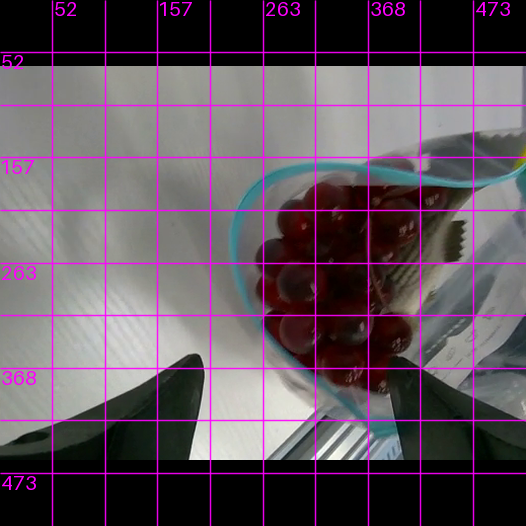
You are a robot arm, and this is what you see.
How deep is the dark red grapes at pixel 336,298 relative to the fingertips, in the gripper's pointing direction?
roughly 3 centimetres
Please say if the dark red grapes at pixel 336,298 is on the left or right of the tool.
right
